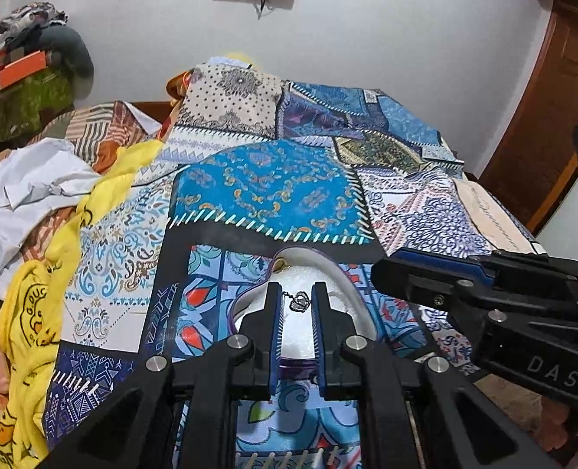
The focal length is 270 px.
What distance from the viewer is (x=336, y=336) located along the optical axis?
0.085 m

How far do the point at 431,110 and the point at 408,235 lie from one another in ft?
5.616

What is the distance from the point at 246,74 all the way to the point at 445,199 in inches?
20.47

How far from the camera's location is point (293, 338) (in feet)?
0.563

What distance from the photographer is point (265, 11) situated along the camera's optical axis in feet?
3.259

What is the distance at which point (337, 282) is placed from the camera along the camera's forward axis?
20.4cm

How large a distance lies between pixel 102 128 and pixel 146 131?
166 millimetres

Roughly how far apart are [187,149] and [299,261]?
380 millimetres

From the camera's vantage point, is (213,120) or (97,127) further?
(97,127)

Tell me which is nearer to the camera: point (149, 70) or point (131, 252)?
point (131, 252)

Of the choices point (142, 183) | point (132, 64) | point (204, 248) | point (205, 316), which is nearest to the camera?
point (205, 316)

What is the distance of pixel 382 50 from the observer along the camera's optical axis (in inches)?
46.81

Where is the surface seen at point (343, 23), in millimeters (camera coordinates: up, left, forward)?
(1124, -282, 1071)

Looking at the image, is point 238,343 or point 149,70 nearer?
point 238,343

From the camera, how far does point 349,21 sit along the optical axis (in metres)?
1.061

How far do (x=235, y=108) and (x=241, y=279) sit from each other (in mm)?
440

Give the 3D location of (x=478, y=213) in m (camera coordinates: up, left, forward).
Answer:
(0.032, -0.305, 0.352)

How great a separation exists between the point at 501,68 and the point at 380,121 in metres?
1.671

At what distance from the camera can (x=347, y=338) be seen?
79 millimetres

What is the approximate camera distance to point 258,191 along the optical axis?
0.965 ft

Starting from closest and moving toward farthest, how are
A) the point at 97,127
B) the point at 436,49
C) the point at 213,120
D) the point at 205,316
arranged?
the point at 205,316 → the point at 213,120 → the point at 97,127 → the point at 436,49

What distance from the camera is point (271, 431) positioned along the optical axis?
130 millimetres

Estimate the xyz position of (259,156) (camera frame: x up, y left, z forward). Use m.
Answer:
(0.101, 0.039, 0.335)
